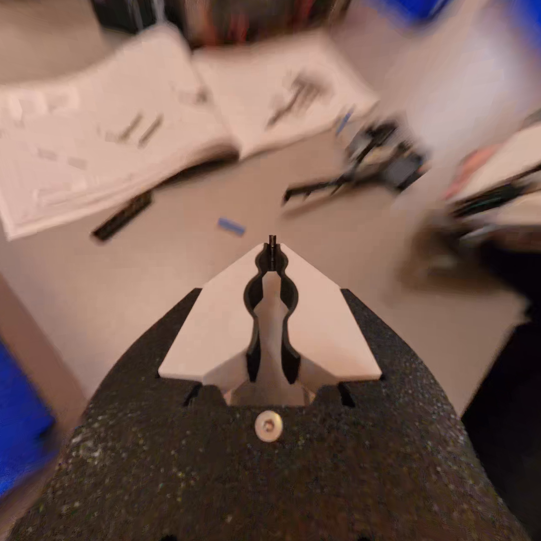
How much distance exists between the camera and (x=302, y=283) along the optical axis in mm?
100

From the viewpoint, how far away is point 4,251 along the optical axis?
0.161m

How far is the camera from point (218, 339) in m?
0.074

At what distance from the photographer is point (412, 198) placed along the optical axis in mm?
258

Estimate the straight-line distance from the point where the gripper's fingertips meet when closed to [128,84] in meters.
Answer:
0.206

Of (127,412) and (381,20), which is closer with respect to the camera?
(127,412)

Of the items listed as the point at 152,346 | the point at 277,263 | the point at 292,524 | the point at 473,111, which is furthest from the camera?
the point at 473,111

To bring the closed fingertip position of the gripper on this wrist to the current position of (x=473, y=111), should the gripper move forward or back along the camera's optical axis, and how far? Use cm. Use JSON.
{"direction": "forward", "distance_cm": 17.9}

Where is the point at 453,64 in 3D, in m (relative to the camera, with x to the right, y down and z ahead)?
(0.288, -0.325, 0.357)

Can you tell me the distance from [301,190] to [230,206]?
0.066 meters

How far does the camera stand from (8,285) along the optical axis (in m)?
0.155

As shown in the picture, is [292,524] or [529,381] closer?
[292,524]

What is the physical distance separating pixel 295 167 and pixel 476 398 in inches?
10.90

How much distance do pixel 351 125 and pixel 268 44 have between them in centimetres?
14.7

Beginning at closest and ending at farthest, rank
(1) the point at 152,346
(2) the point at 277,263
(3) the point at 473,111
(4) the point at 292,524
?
(4) the point at 292,524 → (1) the point at 152,346 → (2) the point at 277,263 → (3) the point at 473,111

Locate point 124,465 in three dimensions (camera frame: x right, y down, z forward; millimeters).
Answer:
(-28, 38, 44)

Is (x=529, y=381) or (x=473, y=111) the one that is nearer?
(x=529, y=381)

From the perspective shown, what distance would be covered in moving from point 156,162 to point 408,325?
0.266 metres

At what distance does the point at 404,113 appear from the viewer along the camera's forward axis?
0.298 m

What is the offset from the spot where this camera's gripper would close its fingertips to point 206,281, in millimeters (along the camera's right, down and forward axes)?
(-52, 24, 32)

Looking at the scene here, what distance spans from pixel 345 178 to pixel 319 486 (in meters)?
0.225

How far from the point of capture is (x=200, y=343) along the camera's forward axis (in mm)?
73

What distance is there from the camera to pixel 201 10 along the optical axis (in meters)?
0.217

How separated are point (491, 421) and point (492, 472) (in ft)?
0.142

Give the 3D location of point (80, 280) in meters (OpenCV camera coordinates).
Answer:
(-0.139, 0.007, 0.166)

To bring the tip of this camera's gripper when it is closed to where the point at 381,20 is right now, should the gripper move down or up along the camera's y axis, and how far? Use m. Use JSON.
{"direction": "up", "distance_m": 0.371}

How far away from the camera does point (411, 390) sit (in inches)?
2.40
